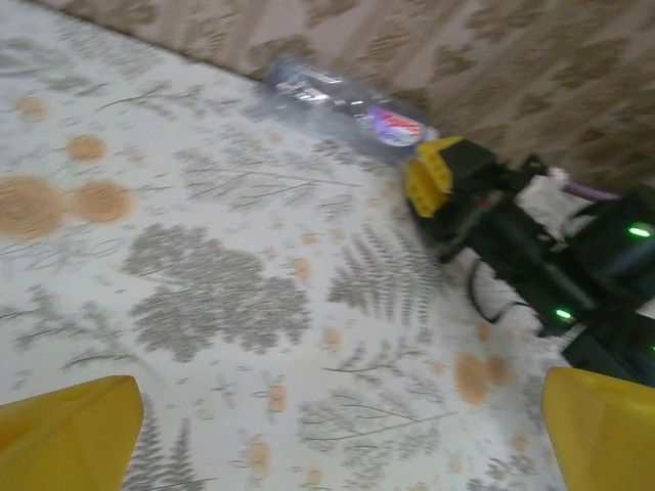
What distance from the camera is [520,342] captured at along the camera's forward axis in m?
0.431

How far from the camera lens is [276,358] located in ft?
0.893

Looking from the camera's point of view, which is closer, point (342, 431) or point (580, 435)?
point (580, 435)

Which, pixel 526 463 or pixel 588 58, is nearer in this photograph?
pixel 526 463

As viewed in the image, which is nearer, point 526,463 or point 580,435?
point 580,435

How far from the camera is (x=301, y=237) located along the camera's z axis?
0.322 m

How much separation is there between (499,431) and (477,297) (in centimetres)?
12.9

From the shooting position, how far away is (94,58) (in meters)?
0.281

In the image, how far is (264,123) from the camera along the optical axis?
1.138 feet

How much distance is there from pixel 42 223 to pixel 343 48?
10.48 inches

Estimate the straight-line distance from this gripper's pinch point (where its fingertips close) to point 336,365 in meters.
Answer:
0.209

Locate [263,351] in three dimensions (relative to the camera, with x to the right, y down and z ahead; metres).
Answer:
(-0.046, 0.071, 0.269)

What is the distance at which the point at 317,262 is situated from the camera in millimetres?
322

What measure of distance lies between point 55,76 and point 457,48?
0.324 m

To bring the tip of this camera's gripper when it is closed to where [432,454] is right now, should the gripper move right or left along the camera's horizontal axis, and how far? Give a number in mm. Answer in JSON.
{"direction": "right", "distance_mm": 78}

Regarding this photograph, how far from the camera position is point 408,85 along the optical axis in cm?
39.8

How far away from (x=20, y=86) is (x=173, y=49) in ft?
0.384

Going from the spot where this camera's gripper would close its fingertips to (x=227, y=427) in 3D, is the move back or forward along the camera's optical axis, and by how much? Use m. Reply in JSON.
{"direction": "forward", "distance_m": 0.145}

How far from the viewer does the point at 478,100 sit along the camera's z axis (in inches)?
17.11

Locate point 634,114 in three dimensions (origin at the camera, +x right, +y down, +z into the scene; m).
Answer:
(0.384, -0.167, 0.499)

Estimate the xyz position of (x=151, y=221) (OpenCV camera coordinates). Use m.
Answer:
(-0.117, -0.016, 0.260)

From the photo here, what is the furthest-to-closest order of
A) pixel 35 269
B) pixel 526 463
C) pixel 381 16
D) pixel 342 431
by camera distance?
pixel 526 463, pixel 381 16, pixel 342 431, pixel 35 269

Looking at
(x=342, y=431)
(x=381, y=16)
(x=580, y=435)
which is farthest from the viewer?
(x=381, y=16)

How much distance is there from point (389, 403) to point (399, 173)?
233mm

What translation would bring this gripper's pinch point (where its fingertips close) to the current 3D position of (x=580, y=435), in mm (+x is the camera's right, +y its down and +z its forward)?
(49, 4, -14)

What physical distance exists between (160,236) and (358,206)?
0.592ft

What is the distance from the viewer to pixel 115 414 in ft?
0.280
